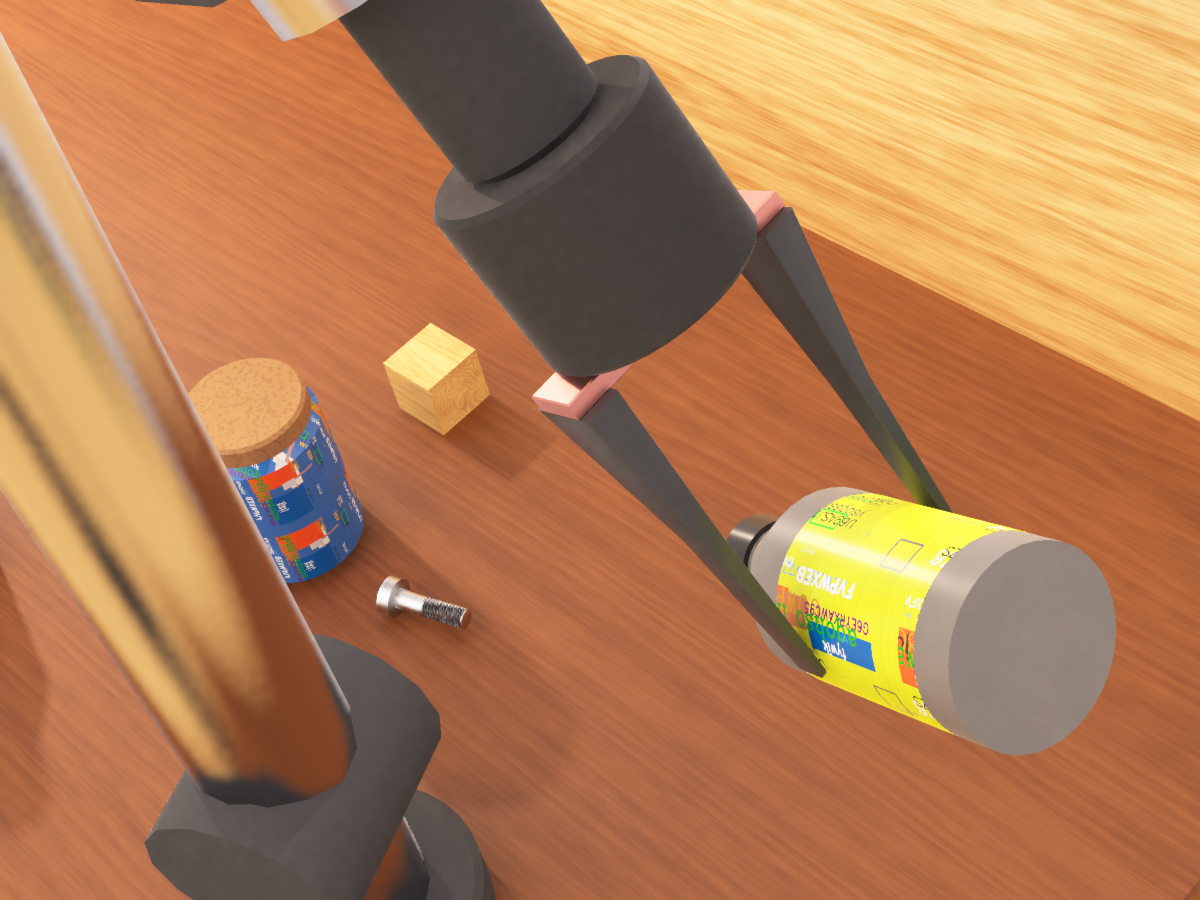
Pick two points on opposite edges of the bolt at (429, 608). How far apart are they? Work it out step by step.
True span ≈ 5.6 cm
Edges: (378, 591), (469, 621)
Span in the image = √((469 - 378)² + (621 - 591)²) = 96 px
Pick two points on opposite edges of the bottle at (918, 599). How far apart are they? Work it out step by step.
True span ≈ 5.9 cm
Edges: (890, 708), (942, 511)
Span in the image = √((942 - 890)² + (708 - 511)²) = 204 px
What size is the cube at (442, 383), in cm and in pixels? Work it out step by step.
True span ≈ 5.7 cm
Edges: (407, 343), (468, 413)
Span in the image = √((468 - 407)² + (413 - 343)²) = 93 px
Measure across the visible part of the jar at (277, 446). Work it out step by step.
True span ≈ 13.2 cm
Edges: (234, 362), (338, 562)
Span in the image = √((338 - 234)² + (562 - 362)²) = 225 px
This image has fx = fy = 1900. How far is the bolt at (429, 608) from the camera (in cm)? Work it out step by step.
Depth = focal length · true span / span in the image = 1900 · 5.6 / 96 = 110.8 cm
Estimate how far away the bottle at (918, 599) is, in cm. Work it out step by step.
Depth = focal length · true span / span in the image = 1900 · 5.9 / 204 = 55.0 cm
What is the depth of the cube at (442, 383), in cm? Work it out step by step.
Depth = focal length · true span / span in the image = 1900 · 5.7 / 93 = 116.5 cm
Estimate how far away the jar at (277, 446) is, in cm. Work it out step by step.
Depth = focal length · true span / span in the image = 1900 · 13.2 / 225 = 111.5 cm
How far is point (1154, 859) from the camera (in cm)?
90.9
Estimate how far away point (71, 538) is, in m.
0.670
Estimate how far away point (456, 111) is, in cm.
48.1
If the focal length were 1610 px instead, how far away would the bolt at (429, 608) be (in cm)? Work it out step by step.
Depth = focal length · true span / span in the image = 1610 · 5.6 / 96 = 93.9 cm
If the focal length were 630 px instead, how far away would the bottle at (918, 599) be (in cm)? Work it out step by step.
Depth = focal length · true span / span in the image = 630 · 5.9 / 204 = 18.2 cm
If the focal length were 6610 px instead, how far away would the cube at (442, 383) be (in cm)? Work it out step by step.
Depth = focal length · true span / span in the image = 6610 · 5.7 / 93 = 405.1 cm
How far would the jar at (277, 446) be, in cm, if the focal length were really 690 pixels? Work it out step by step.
Depth = focal length · true span / span in the image = 690 · 13.2 / 225 = 40.5 cm
